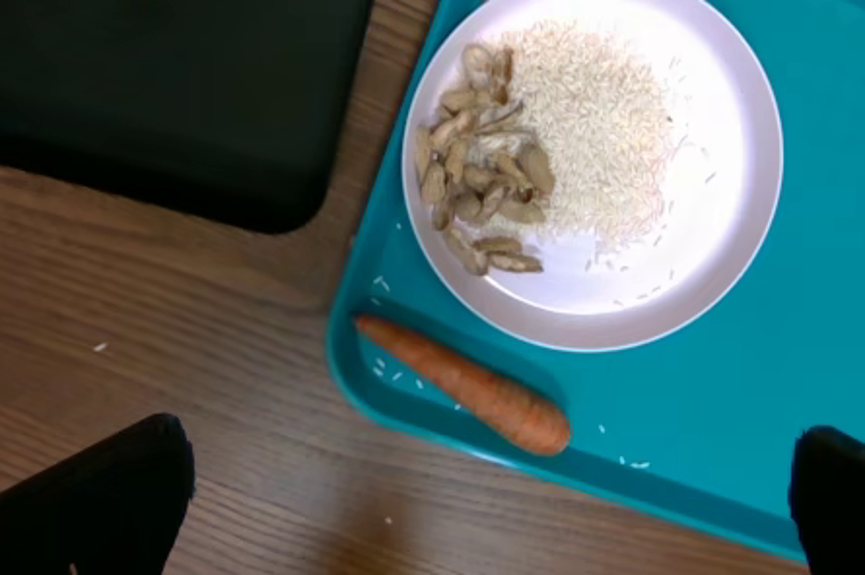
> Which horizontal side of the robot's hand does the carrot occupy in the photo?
right
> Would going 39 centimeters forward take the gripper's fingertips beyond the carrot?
yes
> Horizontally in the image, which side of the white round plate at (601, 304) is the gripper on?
left
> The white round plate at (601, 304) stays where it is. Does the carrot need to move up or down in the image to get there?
up
